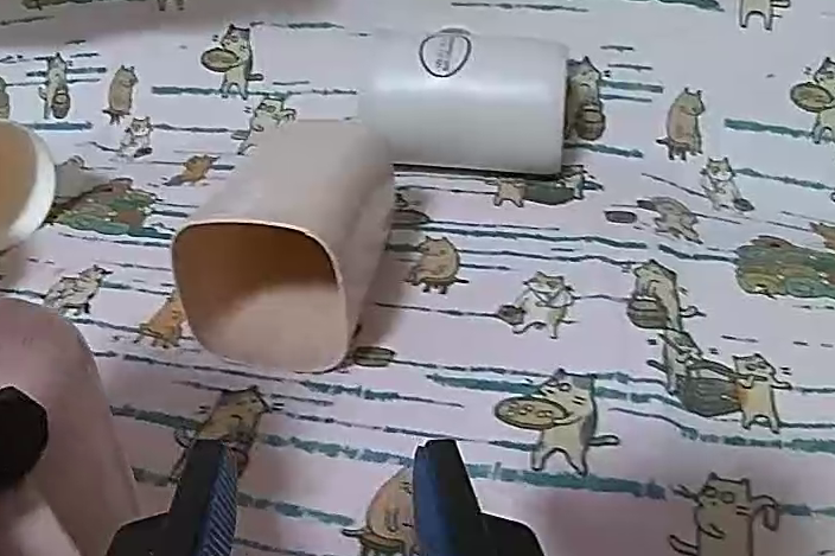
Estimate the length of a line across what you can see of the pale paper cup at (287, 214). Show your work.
Real span ≈ 11.0 cm
Edge pixels: (241, 361), (318, 121)
Span in pixels = sqrt((318 - 241)^2 + (361 - 121)^2) = 252 px
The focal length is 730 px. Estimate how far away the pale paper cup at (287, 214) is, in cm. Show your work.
Distance = focal length * real span / span in pixels = 730 * 11.0 / 252 = 31.9 cm
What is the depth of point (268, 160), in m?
0.301
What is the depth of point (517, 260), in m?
0.337
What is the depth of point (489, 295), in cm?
31.7
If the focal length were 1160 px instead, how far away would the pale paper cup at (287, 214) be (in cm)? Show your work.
Distance = focal length * real span / span in pixels = 1160 * 11.0 / 252 = 50.6 cm
